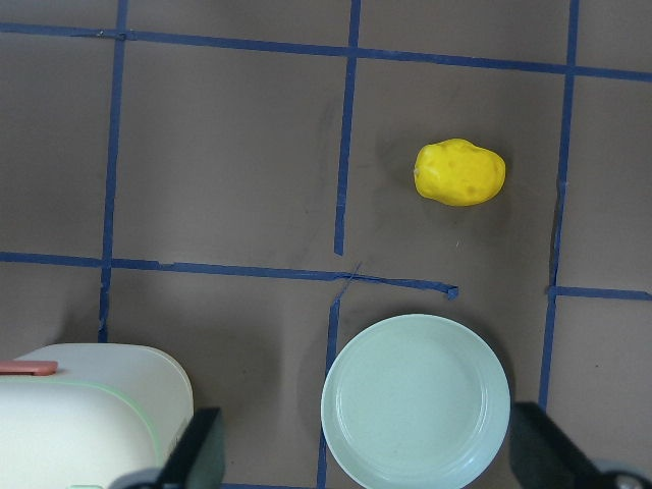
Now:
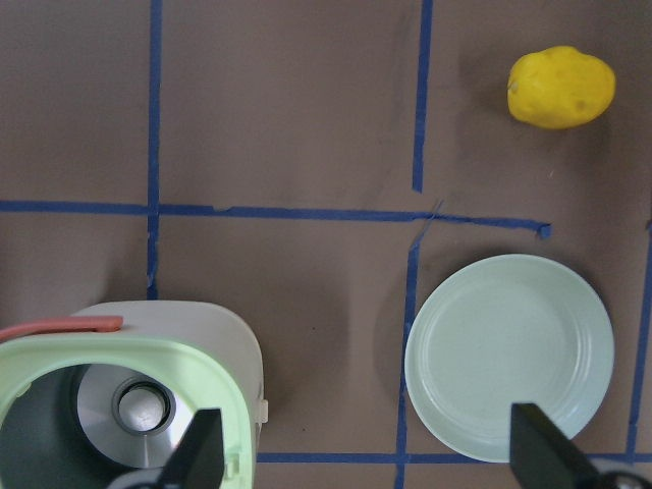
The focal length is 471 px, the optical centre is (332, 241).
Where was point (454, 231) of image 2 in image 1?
[371, 290]
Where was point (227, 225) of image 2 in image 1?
[171, 279]
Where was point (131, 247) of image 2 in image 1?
[87, 294]
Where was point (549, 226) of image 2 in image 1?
[456, 289]
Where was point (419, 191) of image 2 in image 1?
[340, 254]
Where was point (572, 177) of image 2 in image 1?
[475, 246]
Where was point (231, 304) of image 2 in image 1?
[172, 348]
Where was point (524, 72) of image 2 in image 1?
[423, 160]
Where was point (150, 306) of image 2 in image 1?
[91, 349]
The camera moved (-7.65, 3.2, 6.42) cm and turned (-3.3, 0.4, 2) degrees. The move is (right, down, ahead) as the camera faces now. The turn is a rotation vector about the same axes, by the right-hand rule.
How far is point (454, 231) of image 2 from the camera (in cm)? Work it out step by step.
Match in image 1: (371, 290)
Lens distortion: small
With the camera's turn undone = (371, 290) rotated by (3.3, -0.4, -2) degrees = (369, 261)
Parallax in x = 369 - 454 = -85 px
Pixels from centre = 369 - 332 = 37 px
Depth = (focal length · move right - pixels from centre · move ahead) / parallax = (471 · (-7.65) - 37 · 6.42) / (-85) = (-3603.15 - 237.54) / (-85) = -3840.69 / (-85) = 45.2 cm
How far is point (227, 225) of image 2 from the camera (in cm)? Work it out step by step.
Match in image 1: (171, 279)
Lens distortion: small
With the camera's turn undone = (171, 279) rotated by (3.3, -0.4, -2) degrees = (169, 257)
Parallax in x = 169 - 227 = -58 px
Pixels from centre = 169 - 332 = -163 px
Depth = (focal length · move right - pixels from centre · move ahead) / parallax = (471 · (-7.65) - (-163) · 6.42) / (-58) = (-3603.15 - (-1046.46)) / (-58) = -2556.69 / (-58) = 44.1 cm
